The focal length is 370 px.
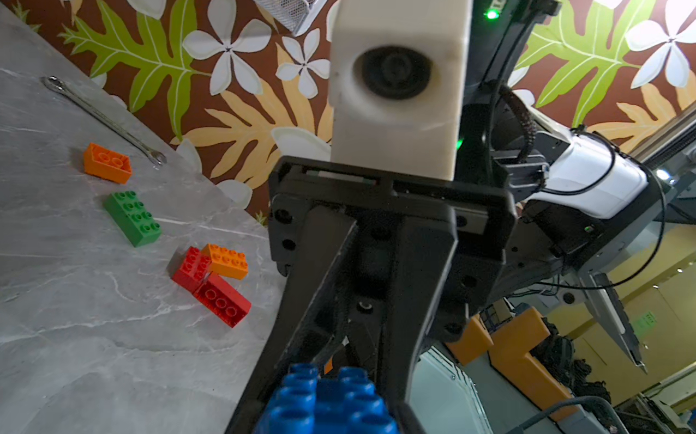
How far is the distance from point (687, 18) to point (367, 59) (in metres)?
0.752

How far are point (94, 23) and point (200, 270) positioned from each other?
45.0cm

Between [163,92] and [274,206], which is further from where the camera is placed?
[163,92]

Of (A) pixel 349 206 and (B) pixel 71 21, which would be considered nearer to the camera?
(A) pixel 349 206

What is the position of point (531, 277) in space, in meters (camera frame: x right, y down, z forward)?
(0.208, 0.066, 0.438)

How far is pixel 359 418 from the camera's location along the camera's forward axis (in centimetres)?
7.3

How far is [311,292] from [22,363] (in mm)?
279

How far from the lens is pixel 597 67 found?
0.630 m

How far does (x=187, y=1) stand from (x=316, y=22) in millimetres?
207

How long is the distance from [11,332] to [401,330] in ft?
1.034

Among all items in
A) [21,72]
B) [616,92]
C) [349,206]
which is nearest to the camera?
[349,206]

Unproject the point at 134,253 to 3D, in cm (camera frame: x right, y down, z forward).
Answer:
(-24.6, 3.9, 40.5)

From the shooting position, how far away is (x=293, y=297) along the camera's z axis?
0.403ft

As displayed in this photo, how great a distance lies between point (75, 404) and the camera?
269mm

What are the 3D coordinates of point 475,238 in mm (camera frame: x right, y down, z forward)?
(53, 8, 159)

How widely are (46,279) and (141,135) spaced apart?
1.019 ft

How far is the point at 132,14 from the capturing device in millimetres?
572

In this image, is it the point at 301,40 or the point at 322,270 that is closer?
the point at 322,270

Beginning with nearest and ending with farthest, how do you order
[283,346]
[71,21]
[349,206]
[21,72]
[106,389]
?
[283,346]
[349,206]
[106,389]
[21,72]
[71,21]

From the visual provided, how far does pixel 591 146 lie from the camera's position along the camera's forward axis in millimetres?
342

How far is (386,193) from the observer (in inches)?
5.91

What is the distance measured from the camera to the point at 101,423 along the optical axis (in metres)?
0.275

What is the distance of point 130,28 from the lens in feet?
1.904
